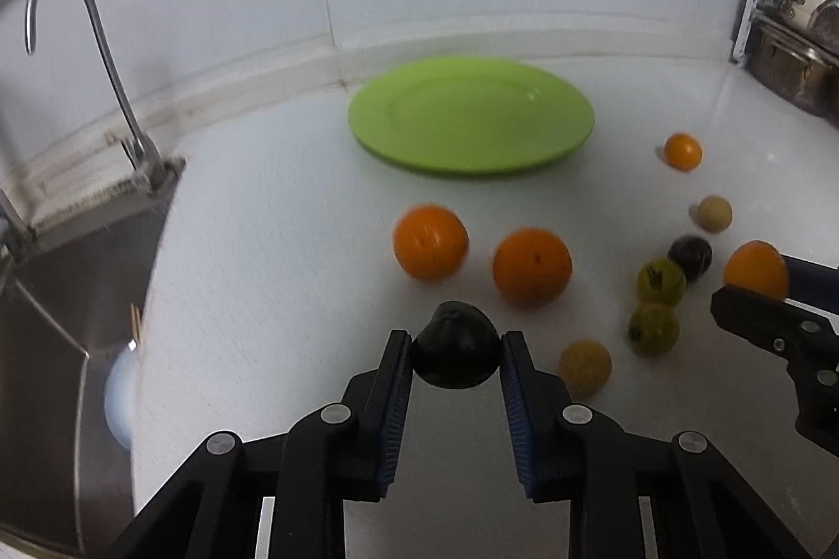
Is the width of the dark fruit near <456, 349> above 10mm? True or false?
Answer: True.
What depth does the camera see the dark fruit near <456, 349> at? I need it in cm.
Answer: 10.6cm.
